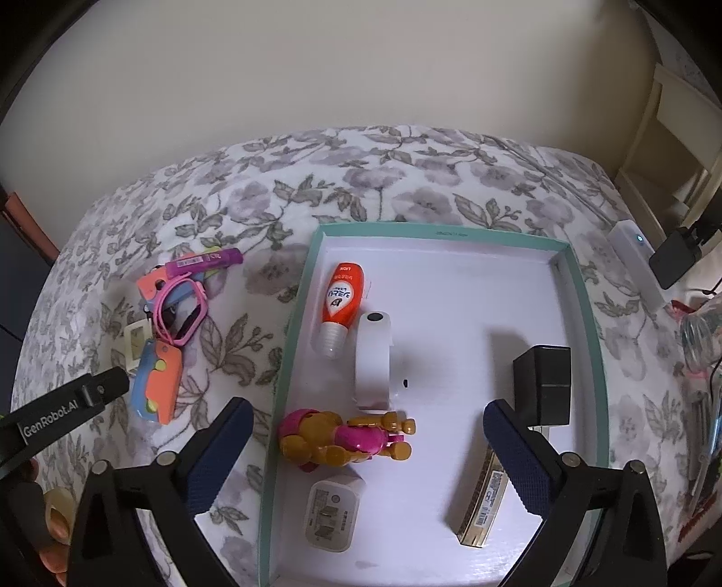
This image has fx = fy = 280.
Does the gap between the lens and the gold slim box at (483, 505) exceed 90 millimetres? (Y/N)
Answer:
Y.
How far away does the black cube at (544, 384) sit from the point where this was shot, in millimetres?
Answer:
141 millimetres.
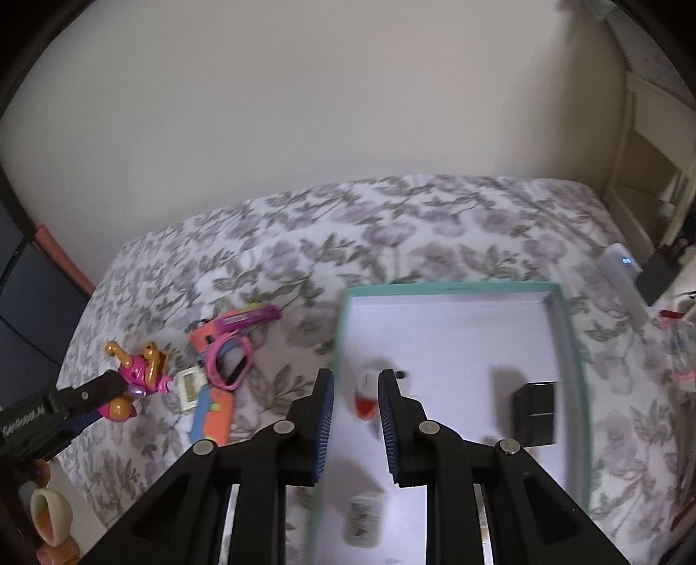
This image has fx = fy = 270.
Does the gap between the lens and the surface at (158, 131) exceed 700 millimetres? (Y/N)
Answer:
N.
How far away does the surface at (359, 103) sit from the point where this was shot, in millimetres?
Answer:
342 millimetres.
